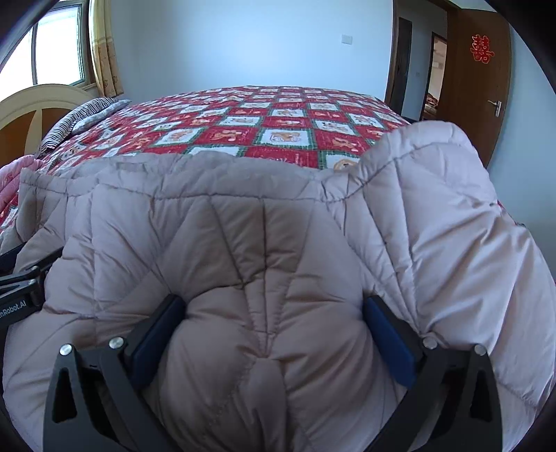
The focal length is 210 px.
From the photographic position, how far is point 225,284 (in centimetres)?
9.9

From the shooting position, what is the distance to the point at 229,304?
0.091 metres

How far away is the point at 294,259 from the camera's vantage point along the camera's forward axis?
10.1cm

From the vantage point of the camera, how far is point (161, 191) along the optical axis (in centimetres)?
11.5

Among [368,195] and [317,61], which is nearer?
[368,195]

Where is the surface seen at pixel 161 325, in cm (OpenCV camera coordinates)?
(-4.7, 3.7, 7.6)

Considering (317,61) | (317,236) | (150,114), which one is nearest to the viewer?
(317,236)

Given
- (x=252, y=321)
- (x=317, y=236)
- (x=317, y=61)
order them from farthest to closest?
(x=317, y=61), (x=317, y=236), (x=252, y=321)

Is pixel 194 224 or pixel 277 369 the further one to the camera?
pixel 194 224

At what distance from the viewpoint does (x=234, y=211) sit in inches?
4.33

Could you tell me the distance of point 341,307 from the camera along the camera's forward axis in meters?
0.088

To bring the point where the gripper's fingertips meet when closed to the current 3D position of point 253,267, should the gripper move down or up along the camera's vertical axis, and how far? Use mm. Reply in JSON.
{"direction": "up", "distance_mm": 22}

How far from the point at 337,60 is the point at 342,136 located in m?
1.783

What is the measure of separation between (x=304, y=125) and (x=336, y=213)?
0.326 meters

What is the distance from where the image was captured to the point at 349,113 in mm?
462

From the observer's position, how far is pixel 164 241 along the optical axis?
10.6 centimetres

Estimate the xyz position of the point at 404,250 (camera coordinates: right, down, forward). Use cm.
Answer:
(7.1, 0.7, 9.8)

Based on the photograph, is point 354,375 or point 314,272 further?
point 314,272

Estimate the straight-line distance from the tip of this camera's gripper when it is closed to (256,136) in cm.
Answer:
27.5

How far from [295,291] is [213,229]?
51 mm

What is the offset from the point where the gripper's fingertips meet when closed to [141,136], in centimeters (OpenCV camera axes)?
(-29.7, -26.7, 24.8)

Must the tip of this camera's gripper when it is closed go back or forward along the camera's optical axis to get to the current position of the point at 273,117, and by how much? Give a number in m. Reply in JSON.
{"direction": "forward", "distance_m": 0.289}

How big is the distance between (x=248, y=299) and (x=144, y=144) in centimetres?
39.4

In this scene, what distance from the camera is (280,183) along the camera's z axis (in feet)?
0.400

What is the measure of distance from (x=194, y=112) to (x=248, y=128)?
272mm

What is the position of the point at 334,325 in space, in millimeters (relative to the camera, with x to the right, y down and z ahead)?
(27, 37, 82)

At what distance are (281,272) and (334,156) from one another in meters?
0.230
